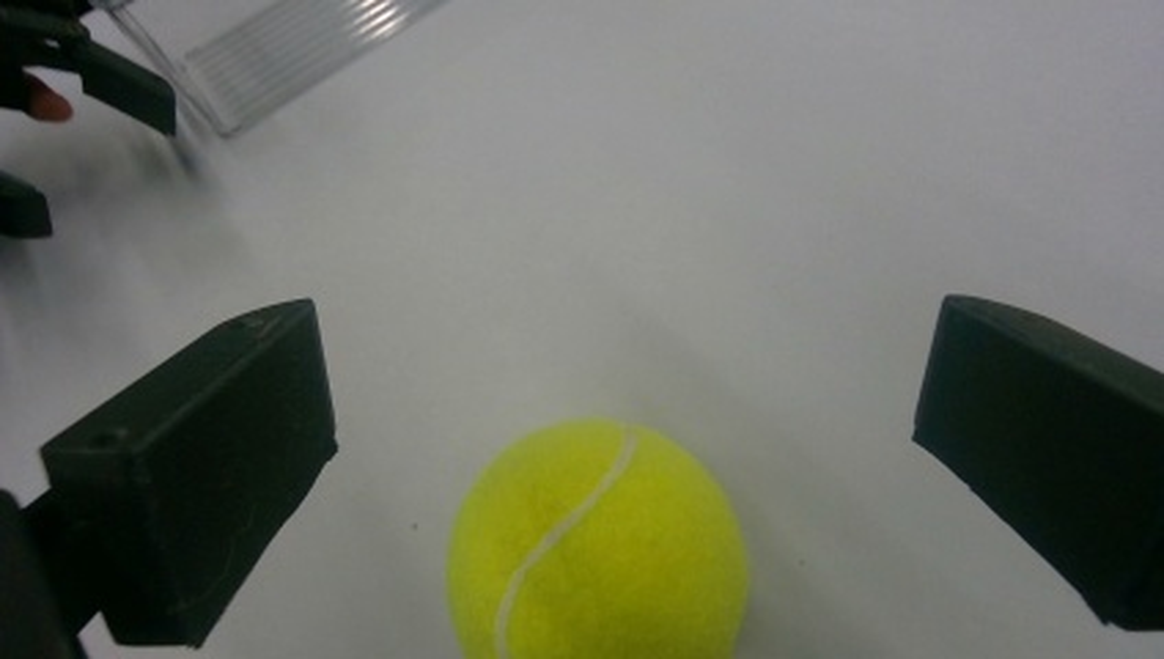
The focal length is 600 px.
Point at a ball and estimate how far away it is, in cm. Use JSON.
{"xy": [597, 542], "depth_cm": 10.8}
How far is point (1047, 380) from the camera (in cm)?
6.8
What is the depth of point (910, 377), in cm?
17.7
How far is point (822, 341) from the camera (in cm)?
18.8
